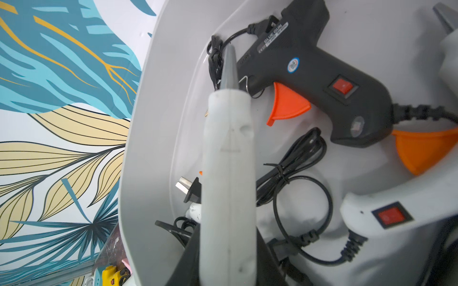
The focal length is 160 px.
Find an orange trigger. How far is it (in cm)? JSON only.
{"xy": [291, 104], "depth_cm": 14.9}
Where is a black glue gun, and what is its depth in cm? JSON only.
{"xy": [285, 61], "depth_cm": 14.5}
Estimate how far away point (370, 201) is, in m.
0.105
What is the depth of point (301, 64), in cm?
13.4
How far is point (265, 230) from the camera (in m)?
0.172
